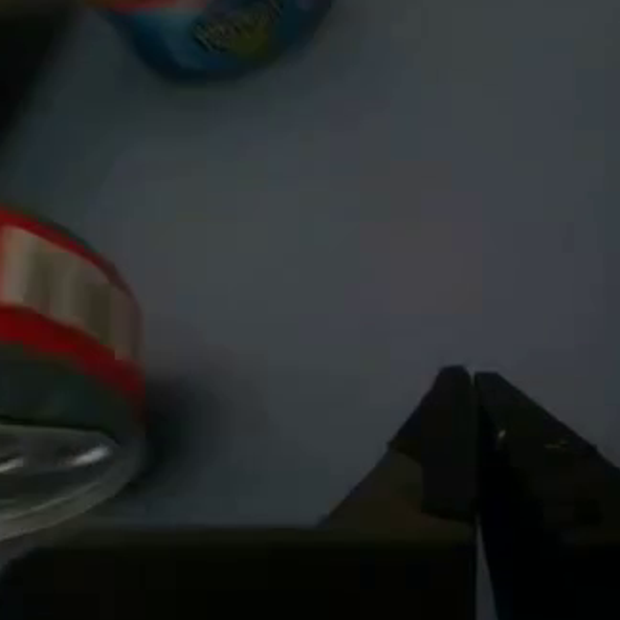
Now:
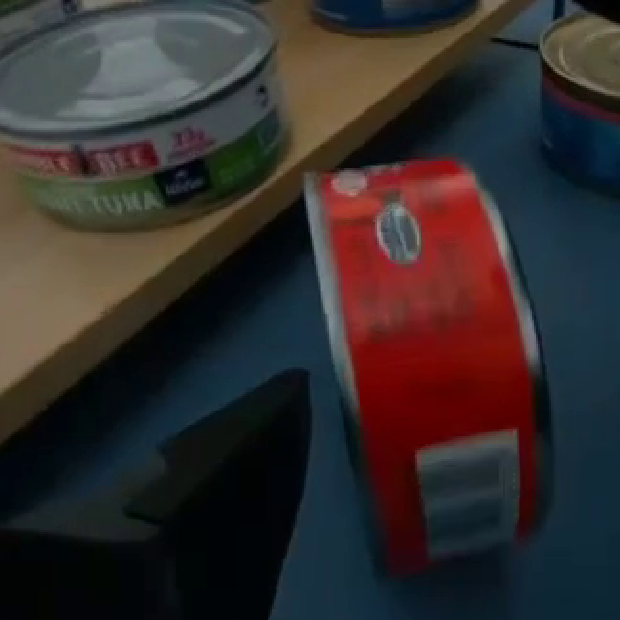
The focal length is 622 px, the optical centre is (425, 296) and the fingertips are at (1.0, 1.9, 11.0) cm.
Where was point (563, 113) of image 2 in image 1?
[125, 18]
